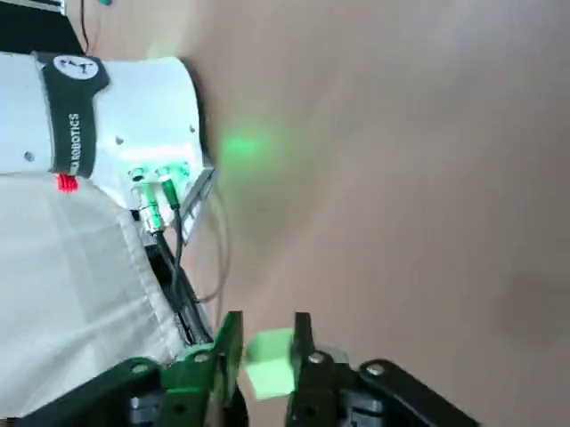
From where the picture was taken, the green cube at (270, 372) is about 15.2 cm away.
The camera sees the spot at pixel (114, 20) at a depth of 60.7 cm.
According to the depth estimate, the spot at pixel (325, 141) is 27.2 cm from the camera.
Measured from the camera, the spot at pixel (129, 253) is 70.2 cm away.
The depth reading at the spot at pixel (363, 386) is 10.2 cm.
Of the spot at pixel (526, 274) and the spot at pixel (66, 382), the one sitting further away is the spot at pixel (66, 382).
